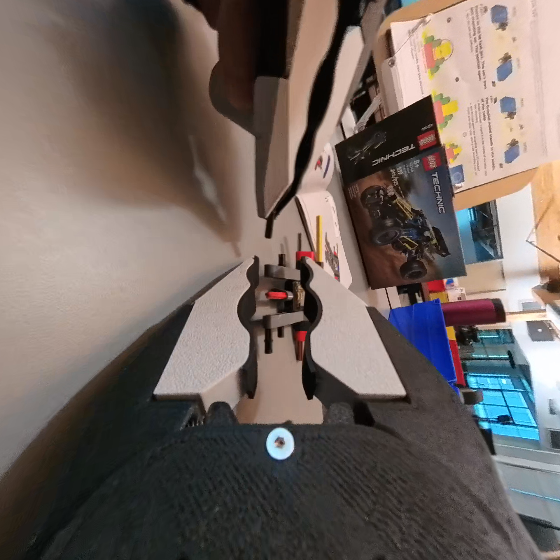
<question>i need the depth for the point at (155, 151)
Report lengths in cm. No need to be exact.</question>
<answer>12</answer>
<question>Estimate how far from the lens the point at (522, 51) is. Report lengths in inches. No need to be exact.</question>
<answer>15</answer>
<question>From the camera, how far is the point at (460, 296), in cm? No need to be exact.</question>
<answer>195</answer>
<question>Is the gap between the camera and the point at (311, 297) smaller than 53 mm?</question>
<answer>No</answer>
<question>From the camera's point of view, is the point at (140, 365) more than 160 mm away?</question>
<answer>No</answer>
